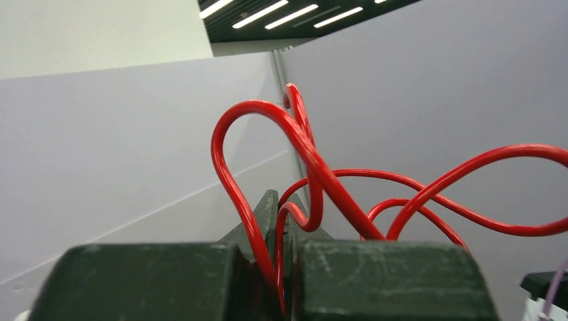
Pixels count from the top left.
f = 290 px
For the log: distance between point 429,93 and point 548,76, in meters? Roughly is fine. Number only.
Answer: 0.24
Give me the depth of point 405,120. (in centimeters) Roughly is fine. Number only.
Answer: 84
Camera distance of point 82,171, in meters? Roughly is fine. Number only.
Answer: 0.62
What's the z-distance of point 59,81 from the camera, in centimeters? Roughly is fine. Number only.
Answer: 59
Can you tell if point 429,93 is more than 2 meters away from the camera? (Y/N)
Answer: N
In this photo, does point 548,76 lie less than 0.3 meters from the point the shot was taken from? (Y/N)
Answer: N
